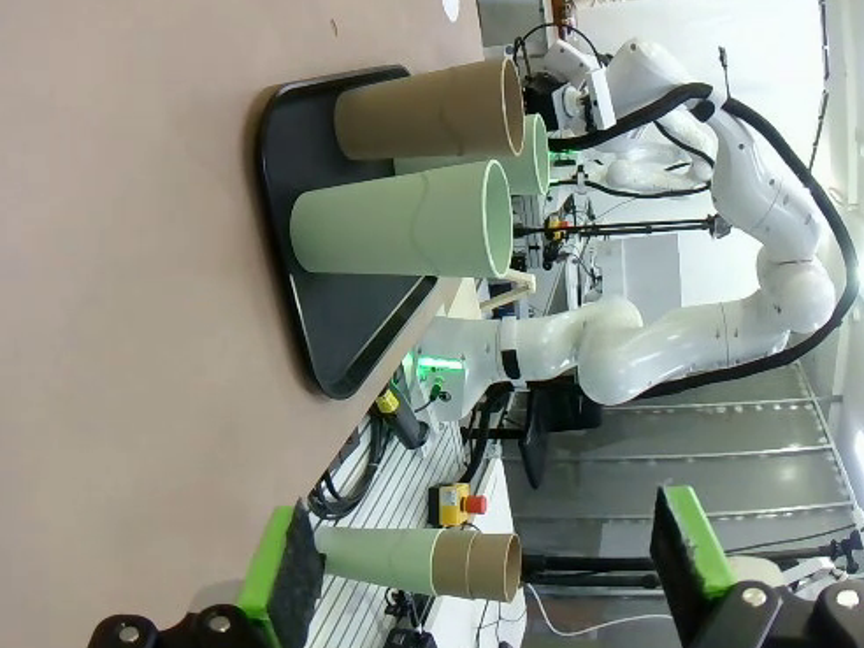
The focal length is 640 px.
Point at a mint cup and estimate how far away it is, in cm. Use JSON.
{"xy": [441, 220], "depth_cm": 41.6}
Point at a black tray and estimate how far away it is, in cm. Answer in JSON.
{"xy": [348, 316], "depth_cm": 59.6}
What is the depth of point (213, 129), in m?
0.385
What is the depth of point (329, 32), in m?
0.551
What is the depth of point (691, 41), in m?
3.023
